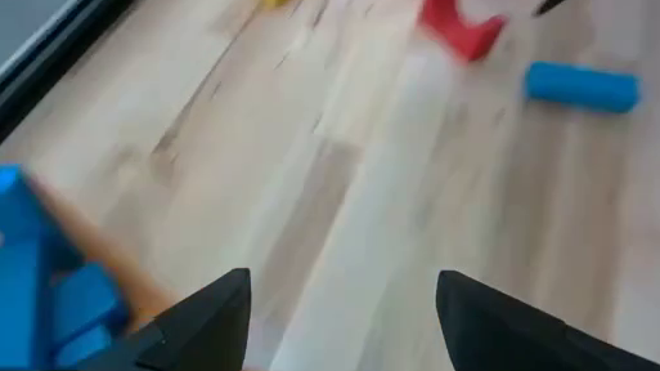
The blue blocks near (21, 281): nearer than 0.2m to the end effector's fingertips? (Y/N)
Answer:
Y
